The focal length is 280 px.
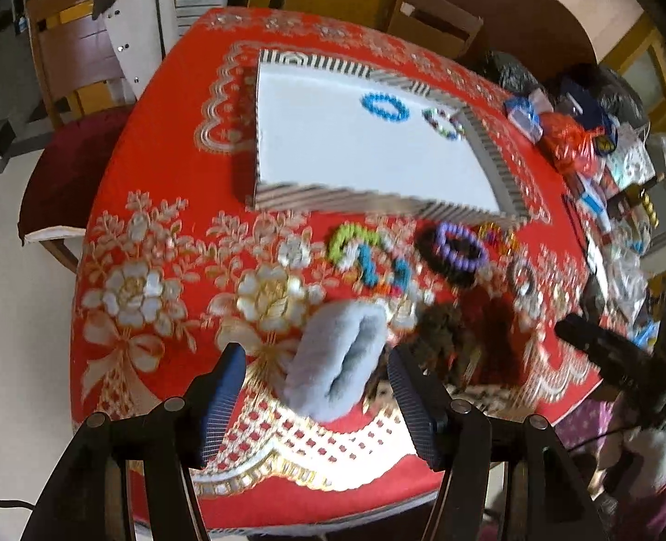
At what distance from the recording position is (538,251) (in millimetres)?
345

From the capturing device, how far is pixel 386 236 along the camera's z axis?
0.249 metres

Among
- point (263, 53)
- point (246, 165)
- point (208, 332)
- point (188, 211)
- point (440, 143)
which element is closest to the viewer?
point (208, 332)

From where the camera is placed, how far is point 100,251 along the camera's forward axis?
0.163 m

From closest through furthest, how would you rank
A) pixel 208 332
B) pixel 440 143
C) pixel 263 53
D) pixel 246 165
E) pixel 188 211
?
pixel 208 332
pixel 188 211
pixel 246 165
pixel 263 53
pixel 440 143

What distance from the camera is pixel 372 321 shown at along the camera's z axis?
173 millimetres

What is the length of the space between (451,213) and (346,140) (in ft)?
0.428

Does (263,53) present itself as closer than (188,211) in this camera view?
No

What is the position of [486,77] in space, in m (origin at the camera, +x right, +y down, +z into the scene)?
(0.580, -0.719, 0.760)

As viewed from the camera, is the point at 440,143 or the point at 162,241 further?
the point at 440,143

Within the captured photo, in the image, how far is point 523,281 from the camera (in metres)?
0.301

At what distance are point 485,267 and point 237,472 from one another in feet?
0.982

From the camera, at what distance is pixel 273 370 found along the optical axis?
178mm

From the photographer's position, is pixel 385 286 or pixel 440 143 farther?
pixel 440 143

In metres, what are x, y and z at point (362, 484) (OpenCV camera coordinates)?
(0.024, 0.155, 0.164)

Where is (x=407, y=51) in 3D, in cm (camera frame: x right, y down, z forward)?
(18.0, -50.5, 49.5)

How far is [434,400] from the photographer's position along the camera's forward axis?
0.079 m

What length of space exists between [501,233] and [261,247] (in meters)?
0.287

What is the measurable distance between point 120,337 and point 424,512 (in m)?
0.276

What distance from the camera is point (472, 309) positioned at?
25.3 cm

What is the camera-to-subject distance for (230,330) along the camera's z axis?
17.8 centimetres

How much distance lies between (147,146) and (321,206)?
178mm

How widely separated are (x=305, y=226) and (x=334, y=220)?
0.026 metres
